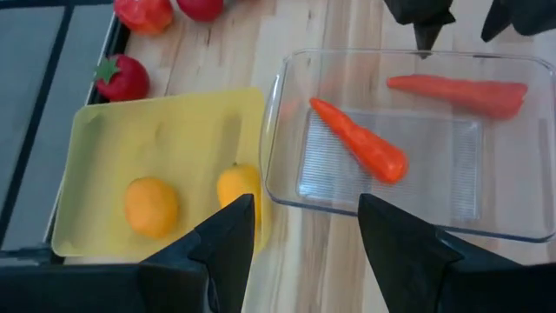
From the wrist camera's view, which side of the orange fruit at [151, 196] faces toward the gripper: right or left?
right
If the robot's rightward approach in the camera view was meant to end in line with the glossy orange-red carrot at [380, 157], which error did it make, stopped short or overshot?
stopped short
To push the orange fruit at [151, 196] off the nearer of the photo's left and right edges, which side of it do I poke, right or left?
right
